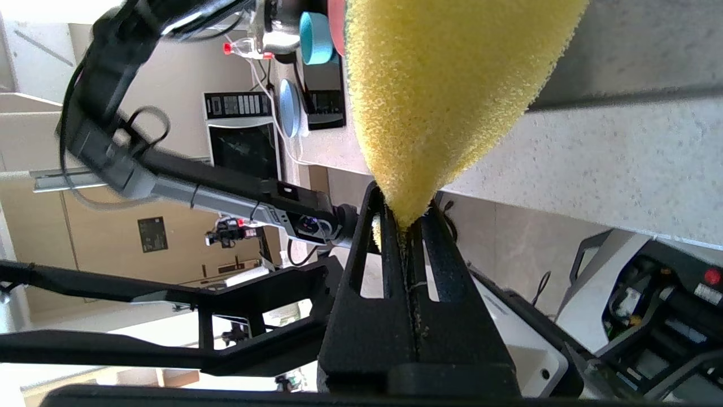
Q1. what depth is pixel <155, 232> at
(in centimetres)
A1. The camera is 349.2 centimetres from pixel <155, 232>.

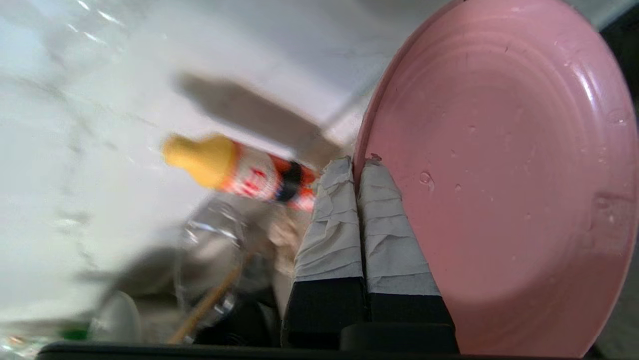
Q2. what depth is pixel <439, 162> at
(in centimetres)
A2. The camera is 17.6 centimetres from pixel <439, 162>.

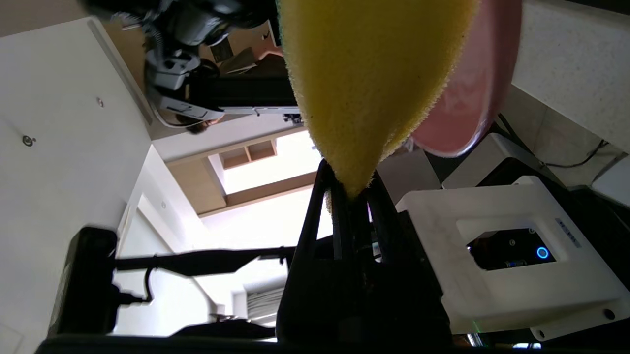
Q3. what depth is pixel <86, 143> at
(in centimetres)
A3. The camera is 223.3 centimetres from pixel <86, 143>.

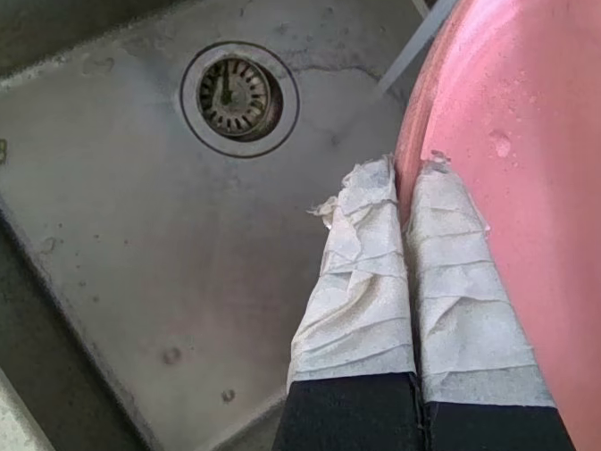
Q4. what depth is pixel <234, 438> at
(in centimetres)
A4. The camera is 53.7 centimetres from pixel <234, 438>.

